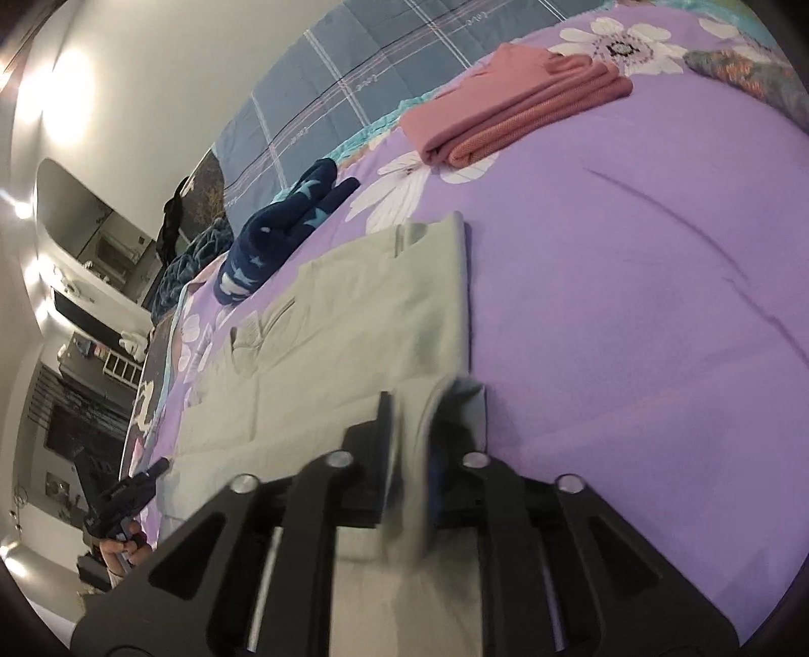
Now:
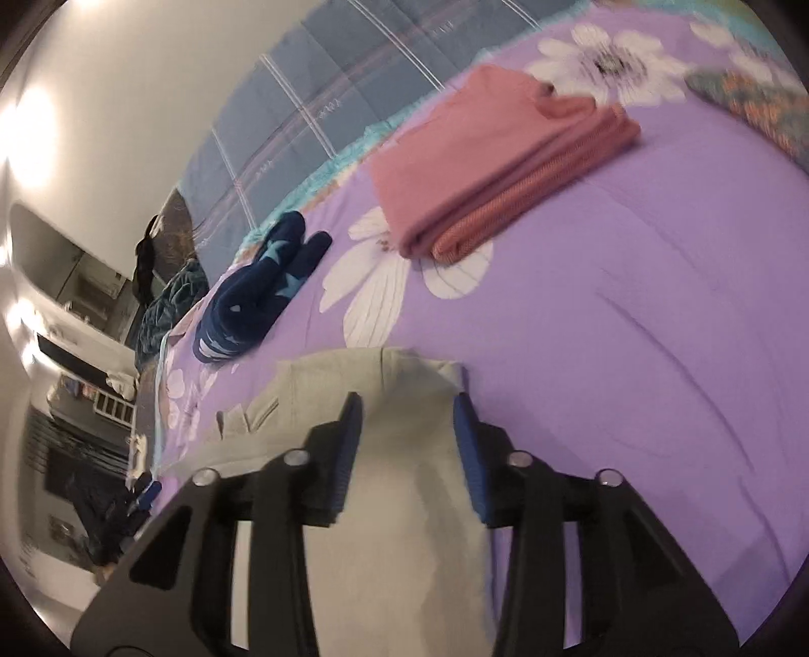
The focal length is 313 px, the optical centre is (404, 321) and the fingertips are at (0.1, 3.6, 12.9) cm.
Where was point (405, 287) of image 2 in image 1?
[423, 186]
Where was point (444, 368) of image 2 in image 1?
[451, 220]
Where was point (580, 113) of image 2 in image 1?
[578, 68]
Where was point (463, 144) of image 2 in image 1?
[480, 93]
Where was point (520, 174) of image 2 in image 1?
[525, 105]
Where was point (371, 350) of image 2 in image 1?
[389, 230]
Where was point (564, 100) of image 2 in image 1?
[566, 59]
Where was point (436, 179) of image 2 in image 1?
[456, 112]
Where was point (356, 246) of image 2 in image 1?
[384, 177]
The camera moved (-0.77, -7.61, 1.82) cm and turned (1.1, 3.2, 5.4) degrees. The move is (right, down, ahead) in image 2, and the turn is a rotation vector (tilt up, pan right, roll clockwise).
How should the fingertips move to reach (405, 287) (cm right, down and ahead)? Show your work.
In image 1: (423, 186)
Lens distortion: too large to triangulate
Estimated depth ≈ 20.3 cm
Right of the camera = (x - centre x) × depth / focal length = (405 - 404) × 20.3 / 313 = 0.1 cm
Down from the camera = (y - centre y) × depth / focal length = (287 - 321) × 20.3 / 313 = -2.2 cm
From the fingertips = (right, down, depth) - fingertips = (0.1, -2.2, 20.3) - (0.1, 3.6, 12.9) = (0.0, -5.8, 7.4) cm
Between the fingers? no
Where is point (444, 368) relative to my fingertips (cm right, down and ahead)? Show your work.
In image 1: (451, 220)
Lens distortion: small
Corrected for the turn = (451, 220) rotated by (-1.1, -3.2, -5.4) degrees = (424, 224)
Disparity in y = 224 - 368 = -144 px
Pixels from centre = 224 - 321 = -97 px
Depth = (focal length × move down - pixels from centre × move ahead) / disparity = (313 × (-7.61) - (-97) × 1.82) / (-144) = (-2381.93 - (-176.54)) / (-144) = -2205.39 / (-144) = 15.3 cm
Right of the camera = (x - centre x) × depth / focal length = (444 - 404) × 15.3 / 313 = 2.0 cm
Down from the camera = (y - centre y) × depth / focal length = (368 - 321) × 15.3 / 313 = 2.3 cm
From the fingertips = (right, down, depth) - fingertips = (2.0, 2.3, 15.3) - (0.1, 3.6, 12.9) = (1.9, -1.3, 2.4) cm
Between the fingers? no
